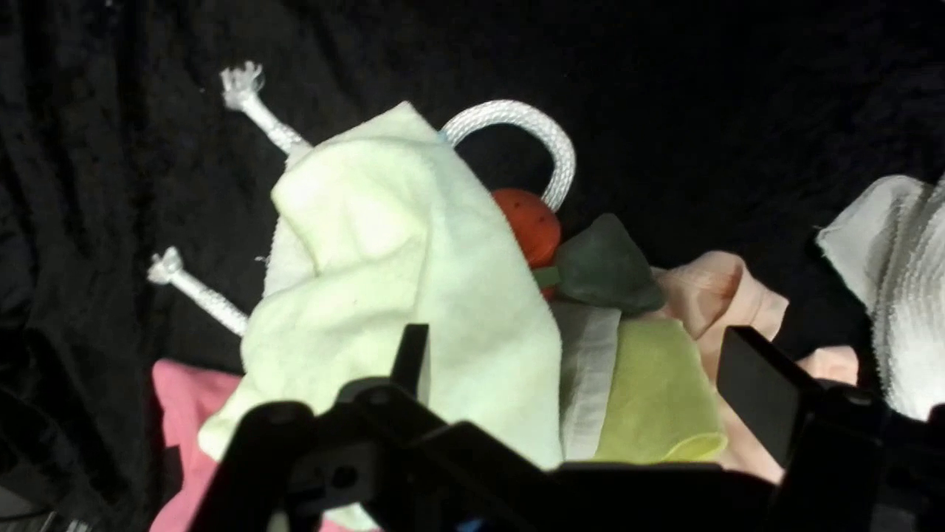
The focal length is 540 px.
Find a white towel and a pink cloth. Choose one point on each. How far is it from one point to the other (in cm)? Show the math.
White towel: at (881, 242), depth: about 33.9 cm
Pink cloth: at (717, 298), depth: about 31.7 cm
Difference across the image: about 11.7 cm
Depth difference = 33.9 - 31.7 = 2.2 cm
Straight-line distance = sqrt(difference across the image^2 + depth difference^2) = sqrt(11.7^2 + 2.2^2) = 11.9 cm
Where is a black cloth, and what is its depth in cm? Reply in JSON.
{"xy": [740, 106], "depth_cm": 33.4}
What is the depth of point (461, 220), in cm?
24.7
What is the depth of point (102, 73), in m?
0.347
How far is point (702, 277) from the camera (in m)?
0.318
